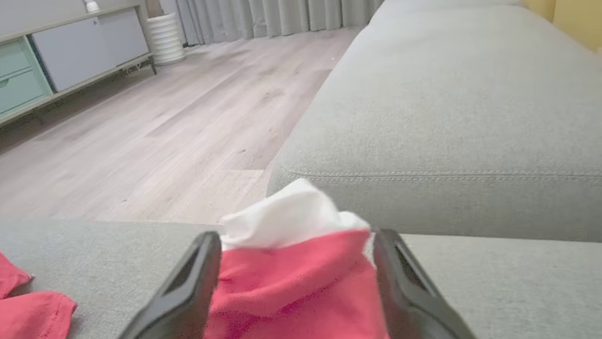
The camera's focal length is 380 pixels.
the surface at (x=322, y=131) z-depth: 577 millimeters
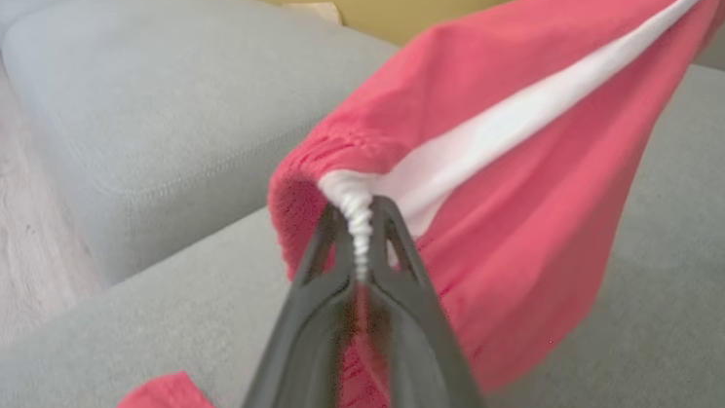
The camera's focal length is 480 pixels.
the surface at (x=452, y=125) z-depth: 125 millimeters
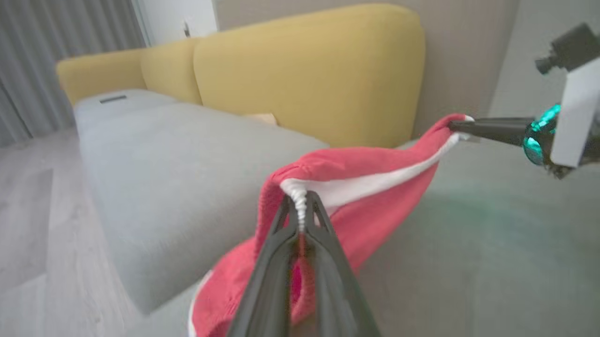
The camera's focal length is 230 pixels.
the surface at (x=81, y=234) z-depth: 891 millimeters
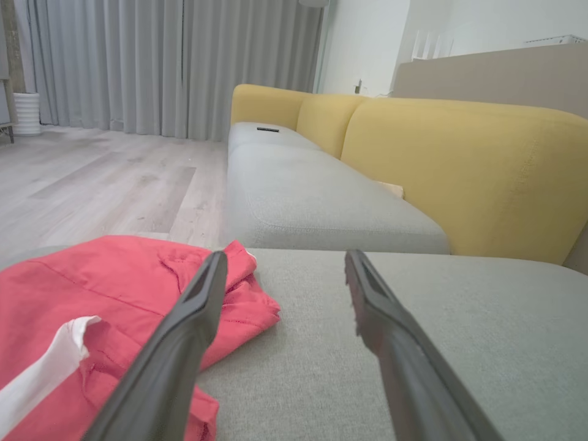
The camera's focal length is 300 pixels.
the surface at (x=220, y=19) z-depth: 3194 millimeters
